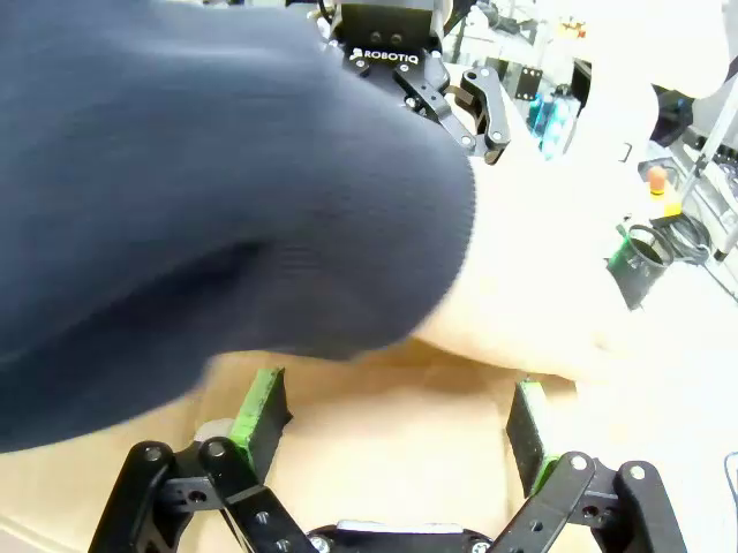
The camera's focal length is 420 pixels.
Does the gap between the lens and the surface at column 691, row 176 exceed 30 cm? (yes/no) yes
How much is the distance from the surface at column 487, row 514 to the surface at column 467, row 384? 9.2 cm
Can you tell me whether the surface at column 487, row 514 or the surface at column 574, row 40 is closer to the camera? the surface at column 487, row 514
Estimate the distance between the camera and the surface at column 467, row 384. 28.1 cm
How distant is the surface at column 574, row 40 from the surface at column 374, row 432? 174.2 cm
Estimate the distance between the camera and the surface at column 439, row 406. 26.9 cm
What's the z-distance of the surface at column 374, row 432 from the camera? 25.3 cm
